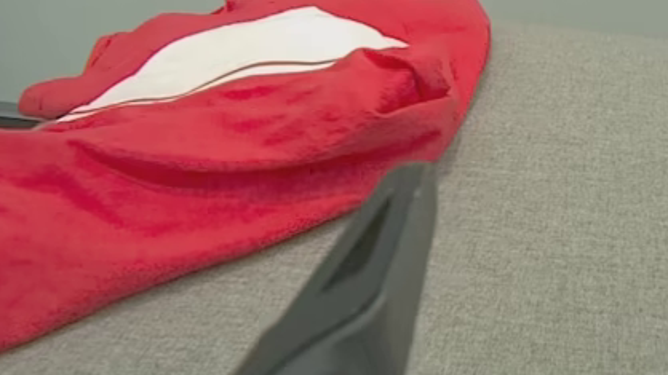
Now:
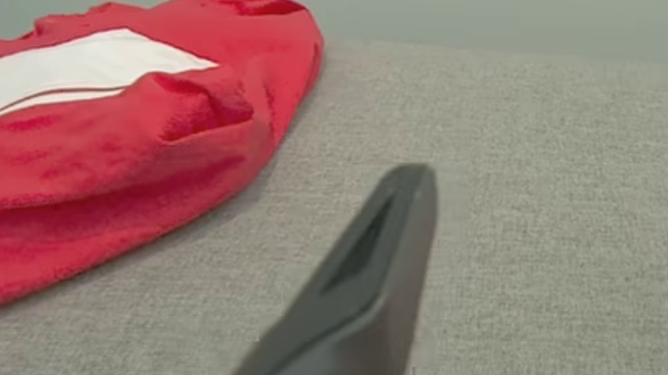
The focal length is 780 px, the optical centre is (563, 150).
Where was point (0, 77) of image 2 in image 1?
[210, 49]
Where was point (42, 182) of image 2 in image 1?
[265, 148]
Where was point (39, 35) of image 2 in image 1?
[231, 11]
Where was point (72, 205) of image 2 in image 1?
[290, 170]
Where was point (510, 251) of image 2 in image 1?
out of view
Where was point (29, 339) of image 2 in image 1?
[255, 293]
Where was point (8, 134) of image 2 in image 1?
[230, 102]
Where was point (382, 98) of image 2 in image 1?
[551, 80]
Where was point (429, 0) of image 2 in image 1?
out of view
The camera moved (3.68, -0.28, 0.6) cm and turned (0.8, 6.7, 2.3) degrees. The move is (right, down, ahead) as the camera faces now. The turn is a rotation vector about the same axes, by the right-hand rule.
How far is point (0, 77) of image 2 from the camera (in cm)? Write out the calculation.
In image 1: (210, 49)
Lens distortion: too large to triangulate
Depth by eye ≈ 32.7 cm
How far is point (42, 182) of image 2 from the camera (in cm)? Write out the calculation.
In image 1: (265, 148)
Lens distortion: too large to triangulate
Depth by eye ≈ 25.8 cm
